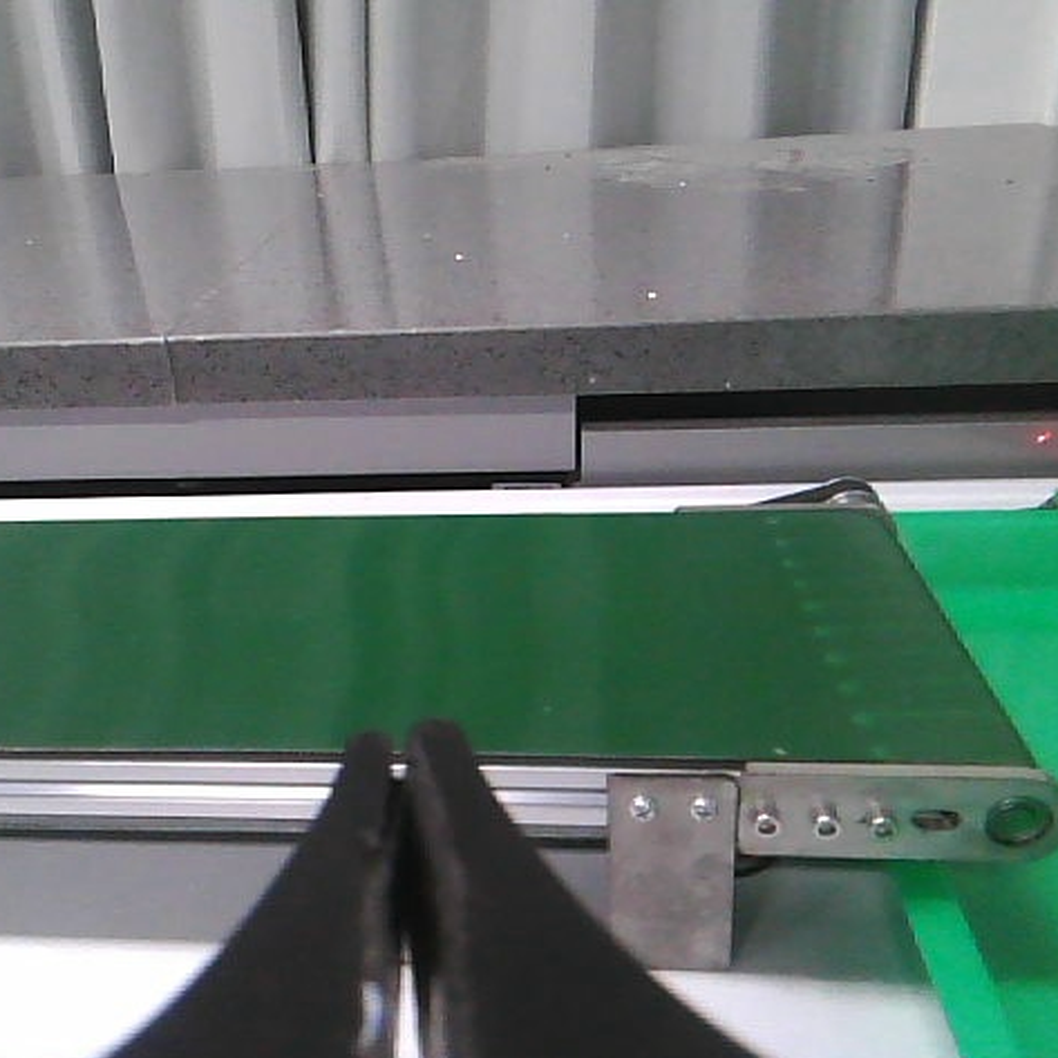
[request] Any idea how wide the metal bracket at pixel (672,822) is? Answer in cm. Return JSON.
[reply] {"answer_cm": 3.2}
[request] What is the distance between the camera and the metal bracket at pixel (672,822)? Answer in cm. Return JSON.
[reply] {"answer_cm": 28.8}
